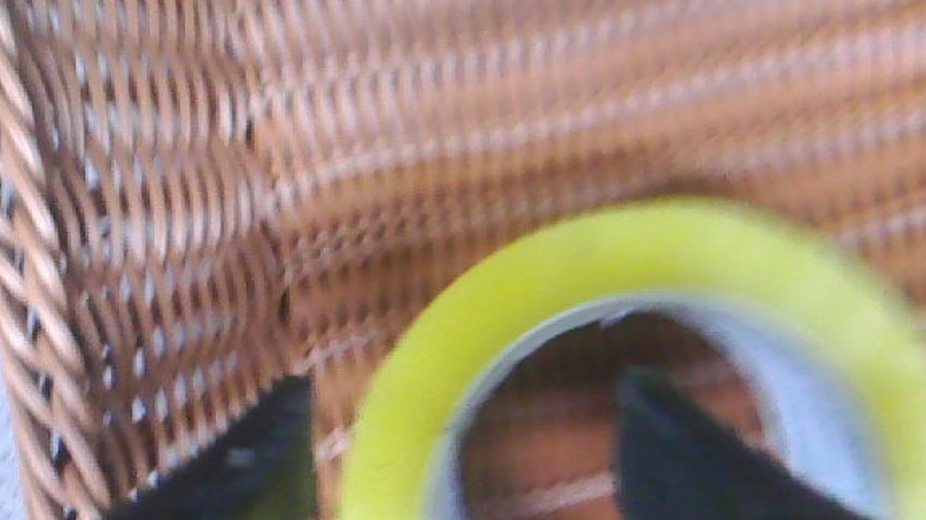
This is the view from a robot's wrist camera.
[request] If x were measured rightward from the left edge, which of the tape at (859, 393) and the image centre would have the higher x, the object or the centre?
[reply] the object
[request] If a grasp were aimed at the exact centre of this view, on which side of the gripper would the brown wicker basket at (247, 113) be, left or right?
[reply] left
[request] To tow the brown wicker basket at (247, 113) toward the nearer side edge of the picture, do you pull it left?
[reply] yes
